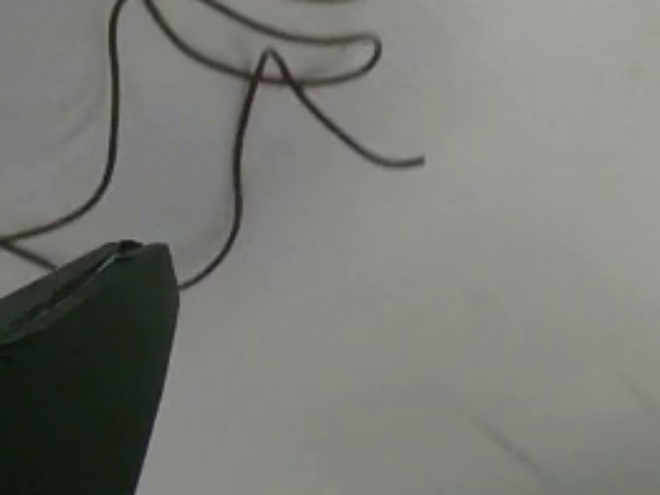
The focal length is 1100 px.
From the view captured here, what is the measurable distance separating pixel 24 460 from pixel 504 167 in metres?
0.194

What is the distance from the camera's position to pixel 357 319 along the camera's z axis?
0.308m

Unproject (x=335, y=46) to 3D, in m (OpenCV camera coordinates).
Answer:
(0.002, -0.049, 0.265)

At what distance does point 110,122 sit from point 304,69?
0.048 metres

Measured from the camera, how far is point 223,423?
1.055ft

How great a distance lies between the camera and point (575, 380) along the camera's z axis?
0.327 m

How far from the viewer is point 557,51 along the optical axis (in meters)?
0.270

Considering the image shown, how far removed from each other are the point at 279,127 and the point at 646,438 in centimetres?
15.9

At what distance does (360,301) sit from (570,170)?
0.067 m

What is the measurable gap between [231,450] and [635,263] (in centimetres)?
12.7

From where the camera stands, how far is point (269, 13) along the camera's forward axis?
0.849 feet

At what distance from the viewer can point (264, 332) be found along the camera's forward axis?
0.307m

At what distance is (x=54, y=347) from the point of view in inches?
4.62

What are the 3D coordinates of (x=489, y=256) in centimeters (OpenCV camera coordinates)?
(4.4, 0.2, 30.1)

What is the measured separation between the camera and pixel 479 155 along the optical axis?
0.283 meters

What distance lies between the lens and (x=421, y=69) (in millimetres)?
269

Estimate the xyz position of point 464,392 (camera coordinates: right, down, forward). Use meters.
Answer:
(0.040, 0.042, 0.325)

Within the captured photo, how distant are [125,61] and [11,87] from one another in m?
0.026
